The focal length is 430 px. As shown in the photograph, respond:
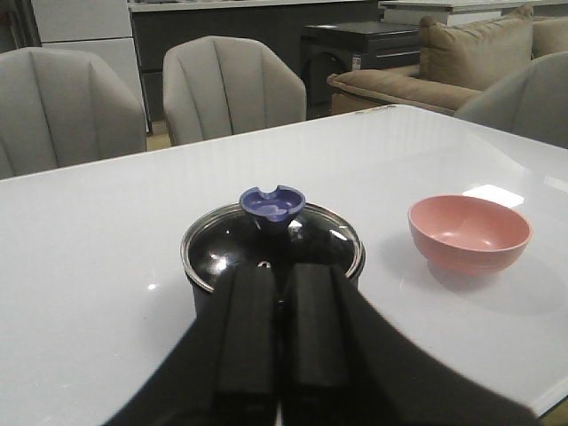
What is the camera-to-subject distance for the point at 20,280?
0.527 m

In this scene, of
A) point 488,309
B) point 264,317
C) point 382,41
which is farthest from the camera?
point 382,41

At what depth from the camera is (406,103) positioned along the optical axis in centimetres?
171.1

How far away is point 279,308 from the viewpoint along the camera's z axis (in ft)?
0.331

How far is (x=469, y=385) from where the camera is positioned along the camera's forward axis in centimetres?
7.0

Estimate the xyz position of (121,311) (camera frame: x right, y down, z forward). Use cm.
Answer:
(-17.6, 12.6, 47.0)

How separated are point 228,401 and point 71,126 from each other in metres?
1.374

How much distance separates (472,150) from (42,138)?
1.141 m

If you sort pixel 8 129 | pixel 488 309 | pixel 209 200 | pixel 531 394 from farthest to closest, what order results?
pixel 8 129
pixel 209 200
pixel 488 309
pixel 531 394

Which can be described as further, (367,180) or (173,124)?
(173,124)

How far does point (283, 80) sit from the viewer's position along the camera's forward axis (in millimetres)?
1466

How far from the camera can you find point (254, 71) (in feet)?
4.842

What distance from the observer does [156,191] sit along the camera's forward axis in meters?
0.747

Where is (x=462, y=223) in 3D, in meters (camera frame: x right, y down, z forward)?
(0.238, 0.040, 0.583)

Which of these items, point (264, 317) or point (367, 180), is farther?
point (367, 180)

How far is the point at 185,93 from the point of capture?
4.416 feet

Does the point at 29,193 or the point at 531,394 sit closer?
the point at 531,394

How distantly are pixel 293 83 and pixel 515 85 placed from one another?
666 mm

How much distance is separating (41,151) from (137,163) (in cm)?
57.1

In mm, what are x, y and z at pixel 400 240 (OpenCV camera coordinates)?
(156, 63, 587)

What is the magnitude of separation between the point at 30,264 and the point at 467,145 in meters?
0.809

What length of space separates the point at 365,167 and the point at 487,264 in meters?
0.373

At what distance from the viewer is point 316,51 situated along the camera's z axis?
2.440 meters
